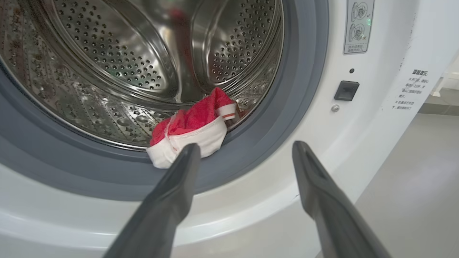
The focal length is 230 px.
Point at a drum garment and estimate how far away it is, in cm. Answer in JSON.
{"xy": [191, 126], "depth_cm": 28.8}
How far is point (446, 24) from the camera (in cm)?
20.2
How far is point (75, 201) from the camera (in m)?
0.260
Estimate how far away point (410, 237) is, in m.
0.635
